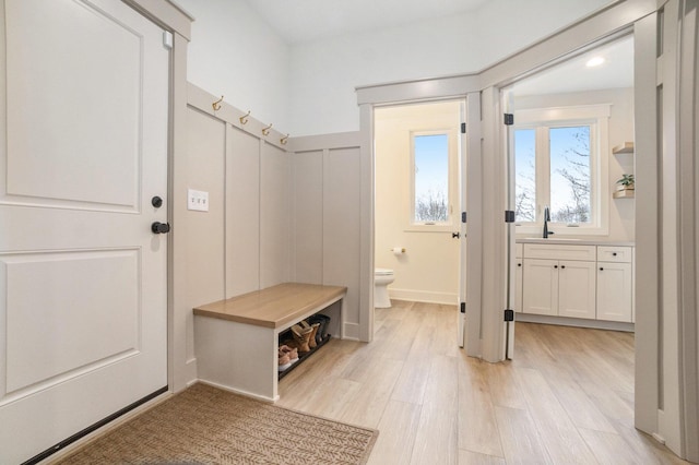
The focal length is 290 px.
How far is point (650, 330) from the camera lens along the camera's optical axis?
4.52 feet

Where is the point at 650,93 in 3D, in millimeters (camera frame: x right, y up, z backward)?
(1403, 649, -1375)

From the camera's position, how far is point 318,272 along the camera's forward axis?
8.88 feet

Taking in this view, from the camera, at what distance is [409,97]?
7.94 feet

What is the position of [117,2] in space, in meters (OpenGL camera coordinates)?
(-1.10, 1.09, -1.40)

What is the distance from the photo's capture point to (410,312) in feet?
11.3

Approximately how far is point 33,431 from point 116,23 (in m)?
1.78

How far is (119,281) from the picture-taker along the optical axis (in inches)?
56.2

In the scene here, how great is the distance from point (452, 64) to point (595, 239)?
2623 millimetres

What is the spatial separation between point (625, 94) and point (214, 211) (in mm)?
4391

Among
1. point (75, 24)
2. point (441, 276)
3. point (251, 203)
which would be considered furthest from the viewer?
point (441, 276)

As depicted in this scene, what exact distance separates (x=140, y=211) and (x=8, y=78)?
0.66m

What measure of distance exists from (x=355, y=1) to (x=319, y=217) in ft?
5.76

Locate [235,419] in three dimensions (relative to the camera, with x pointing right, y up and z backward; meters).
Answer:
(-0.57, -0.93, -1.46)

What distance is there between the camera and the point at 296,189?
9.11 ft

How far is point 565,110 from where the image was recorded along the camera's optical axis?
3.41 meters

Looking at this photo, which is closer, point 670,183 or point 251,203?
point 670,183

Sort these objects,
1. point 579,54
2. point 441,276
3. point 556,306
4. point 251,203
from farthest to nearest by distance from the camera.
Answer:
point 441,276 → point 556,306 → point 251,203 → point 579,54

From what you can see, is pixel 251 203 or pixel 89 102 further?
pixel 251 203

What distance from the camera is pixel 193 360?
1801mm

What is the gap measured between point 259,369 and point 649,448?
6.14 feet

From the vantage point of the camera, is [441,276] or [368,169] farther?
[441,276]

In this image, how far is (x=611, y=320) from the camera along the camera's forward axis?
2.93m
